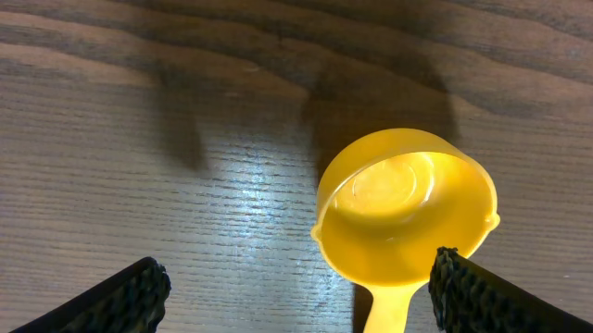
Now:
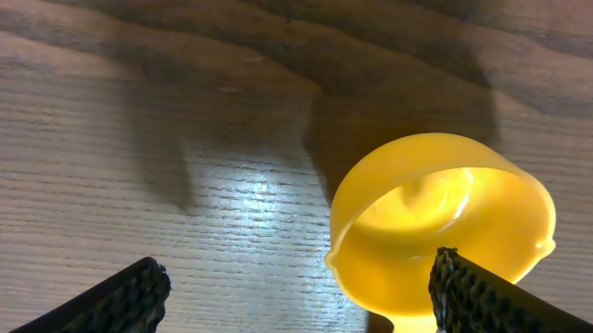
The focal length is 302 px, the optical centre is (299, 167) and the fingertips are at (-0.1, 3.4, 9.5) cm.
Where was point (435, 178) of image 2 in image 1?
[405, 167]
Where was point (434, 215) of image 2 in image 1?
[405, 200]
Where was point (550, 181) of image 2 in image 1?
[505, 172]
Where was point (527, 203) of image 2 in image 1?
[477, 187]
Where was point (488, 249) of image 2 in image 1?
[451, 229]
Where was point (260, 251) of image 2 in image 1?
[257, 235]
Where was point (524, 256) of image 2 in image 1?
[477, 231]
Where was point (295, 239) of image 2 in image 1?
[288, 225]
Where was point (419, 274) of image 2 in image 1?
[394, 252]
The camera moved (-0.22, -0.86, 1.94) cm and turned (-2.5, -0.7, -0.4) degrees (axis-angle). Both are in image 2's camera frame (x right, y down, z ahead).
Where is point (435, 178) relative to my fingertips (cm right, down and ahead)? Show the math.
Same point in image 1: (405, 167)
Lens distortion: small
Corrected for the turn = (405, 167) rotated by (2.5, 0.7, 0.4) degrees = (409, 155)
Disparity in x = 409 − 435 = -26 px
Pixels from centre = 409 − 299 = 110 px
Depth = (focal length × move right − pixels from centre × move ahead) / disparity = (302 × (-0.22) − 110 × 1.94) / (-26) = (-66.44 − 213.4) / (-26) = -279.84 / (-26) = 10.8 cm
Right of the camera = (x − centre x) × depth / focal length = (435 − 299) × 10.8 / 302 = 4.9 cm
Down from the camera = (y − centre y) × depth / focal length = (178 − 167) × 10.8 / 302 = 0.4 cm
From the fingertips = (right, down, depth) − fingertips = (4.9, 0.4, 10.8) − (-0.1, 3.4, 9.5) = (5.0, -3.0, 1.3) cm
Between the fingers? no
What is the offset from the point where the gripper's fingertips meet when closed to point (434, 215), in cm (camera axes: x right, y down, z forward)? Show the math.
Same point in image 1: (405, 200)
Lens distortion: small
Corrected for the turn = (405, 200) rotated by (2.5, 0.7, 0.4) degrees = (409, 188)
Disparity in y = 188 − 215 = -27 px
Pixels from centre = 188 − 167 = 21 px
Depth = (focal length × move down − pixels from centre × move ahead) / disparity = (302 × (-0.86) − 21 × 1.94) / (-27) = (-259.72 − 40.74) / (-27) = -300.46 / (-27) = 11.1 cm
Right of the camera = (x − centre x) × depth / focal length = (434 − 299) × 11.1 / 302 = 5.0 cm
Down from the camera = (y − centre y) × depth / focal length = (215 − 167) × 11.1 / 302 = 1.8 cm
From the fingertips = (right, down, depth) − fingertips = (5.0, 1.8, 11.1) − (-0.1, 3.4, 9.5) = (5.1, -1.6, 1.6) cm
Between the fingers? no
